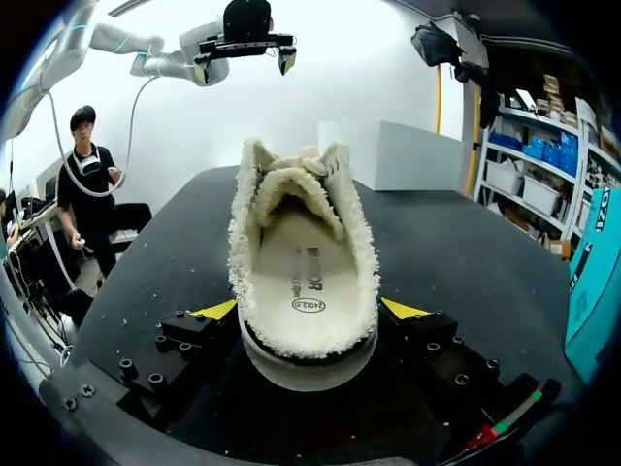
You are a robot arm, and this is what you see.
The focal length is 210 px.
Depth to the pale insole at x=308, y=273, please.
[A] 0.301 meters
[B] 0.130 meters
[C] 0.085 meters
[D] 0.198 meters
=> B
Based on this photo, what's the distance between the pale insole at x=308, y=273 and the point at x=349, y=377?
[A] 0.070 meters
[B] 0.281 meters
[C] 0.140 meters
=> A
I'm wondering how far the point at x=462, y=125 is from the point at x=211, y=181.
[A] 4.738 meters
[B] 10.297 meters
[C] 2.180 meters
=> C
